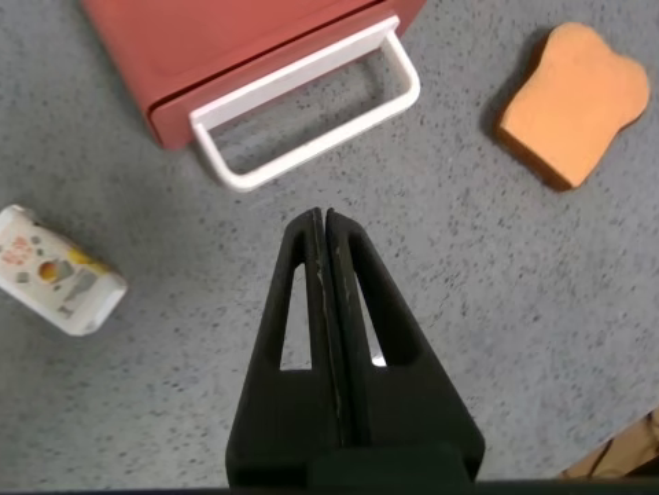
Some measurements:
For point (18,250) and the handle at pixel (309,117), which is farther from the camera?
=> the handle at pixel (309,117)
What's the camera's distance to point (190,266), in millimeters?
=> 298 mm
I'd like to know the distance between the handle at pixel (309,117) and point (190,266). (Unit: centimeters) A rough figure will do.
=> 14 cm
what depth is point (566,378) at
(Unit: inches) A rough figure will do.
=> 14 in
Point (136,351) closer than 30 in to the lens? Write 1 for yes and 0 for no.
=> 1
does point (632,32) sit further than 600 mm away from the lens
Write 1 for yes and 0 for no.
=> 0
